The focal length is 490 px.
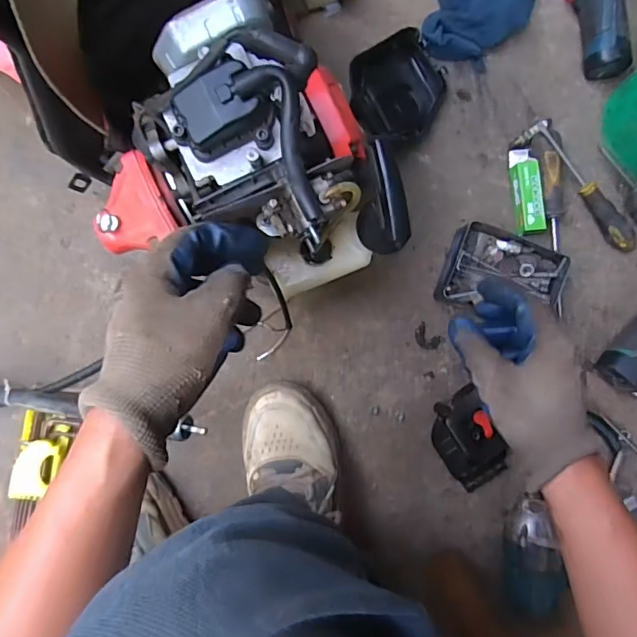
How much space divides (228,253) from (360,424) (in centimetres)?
34.4

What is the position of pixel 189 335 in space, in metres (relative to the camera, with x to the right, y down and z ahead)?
(-0.070, 0.009, 0.264)

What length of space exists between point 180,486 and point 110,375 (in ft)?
1.273

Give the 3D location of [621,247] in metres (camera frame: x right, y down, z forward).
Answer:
(0.370, -0.087, 0.598)

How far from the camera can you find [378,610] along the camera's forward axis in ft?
0.537

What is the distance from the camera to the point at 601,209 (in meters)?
0.595

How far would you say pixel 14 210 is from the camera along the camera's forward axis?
0.590 m

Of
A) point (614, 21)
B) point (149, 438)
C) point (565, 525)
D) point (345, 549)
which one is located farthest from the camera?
point (614, 21)

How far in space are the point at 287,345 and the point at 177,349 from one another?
1.117 feet

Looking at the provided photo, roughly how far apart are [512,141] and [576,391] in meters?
0.393

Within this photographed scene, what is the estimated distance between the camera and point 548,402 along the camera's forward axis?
333 mm

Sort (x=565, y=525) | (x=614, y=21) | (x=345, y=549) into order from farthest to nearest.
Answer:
(x=614, y=21)
(x=565, y=525)
(x=345, y=549)

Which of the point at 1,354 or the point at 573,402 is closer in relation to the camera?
the point at 573,402

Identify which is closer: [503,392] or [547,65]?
[503,392]

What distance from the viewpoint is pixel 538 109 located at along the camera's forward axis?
615mm

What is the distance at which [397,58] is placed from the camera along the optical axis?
592 millimetres

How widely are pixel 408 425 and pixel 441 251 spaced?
21.9 centimetres

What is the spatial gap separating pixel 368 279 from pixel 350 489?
254mm

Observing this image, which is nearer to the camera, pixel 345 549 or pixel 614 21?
pixel 345 549

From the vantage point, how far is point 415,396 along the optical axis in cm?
60.0

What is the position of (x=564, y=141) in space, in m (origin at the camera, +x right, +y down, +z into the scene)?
(0.307, -0.222, 0.612)

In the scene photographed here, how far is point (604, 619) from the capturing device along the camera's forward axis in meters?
0.310

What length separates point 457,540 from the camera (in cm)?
59.1
